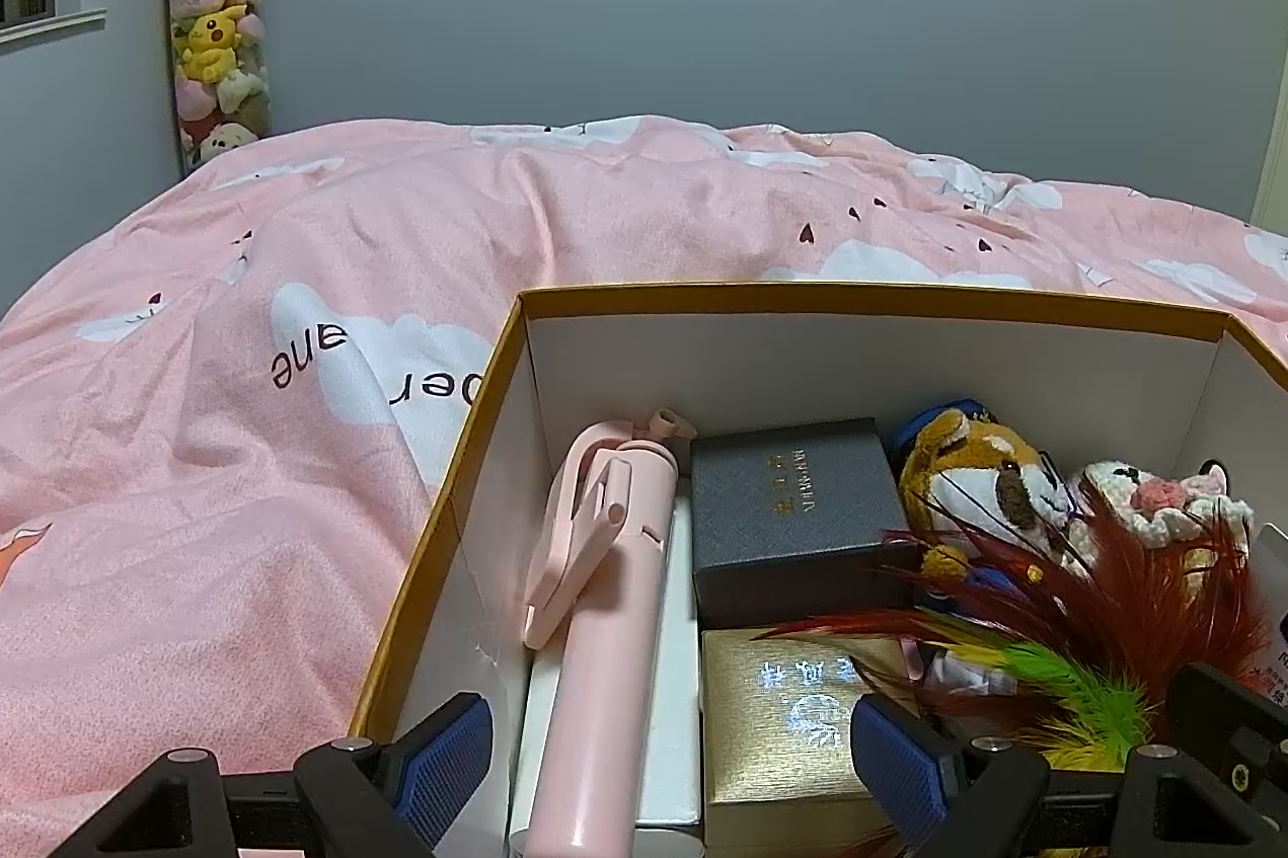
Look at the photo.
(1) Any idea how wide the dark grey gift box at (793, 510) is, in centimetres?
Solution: 7.3cm
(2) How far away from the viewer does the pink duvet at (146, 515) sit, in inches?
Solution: 10.1in
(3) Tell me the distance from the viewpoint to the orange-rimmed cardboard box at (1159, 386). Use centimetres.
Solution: 28.2cm
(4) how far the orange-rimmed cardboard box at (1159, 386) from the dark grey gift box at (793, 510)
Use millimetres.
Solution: 183mm
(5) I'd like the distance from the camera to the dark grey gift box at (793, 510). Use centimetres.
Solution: 26.3cm
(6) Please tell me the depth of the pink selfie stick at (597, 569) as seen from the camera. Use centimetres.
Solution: 24.8cm
